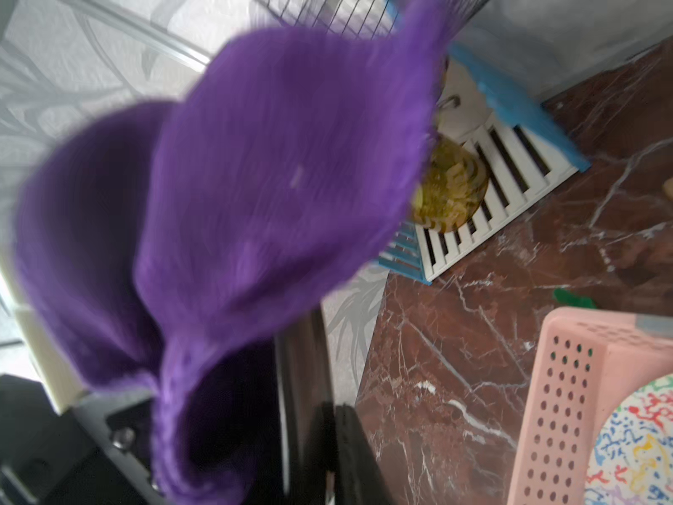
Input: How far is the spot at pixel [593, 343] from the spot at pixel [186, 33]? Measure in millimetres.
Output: ~825 mm
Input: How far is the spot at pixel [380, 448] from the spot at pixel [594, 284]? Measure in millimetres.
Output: ~451 mm
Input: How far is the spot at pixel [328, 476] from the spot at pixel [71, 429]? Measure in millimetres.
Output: ~110 mm
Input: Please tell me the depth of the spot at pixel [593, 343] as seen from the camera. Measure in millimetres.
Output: ~310 mm
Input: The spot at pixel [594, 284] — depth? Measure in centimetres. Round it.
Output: ~34 cm
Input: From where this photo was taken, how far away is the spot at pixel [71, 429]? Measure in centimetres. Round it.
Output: ~10 cm
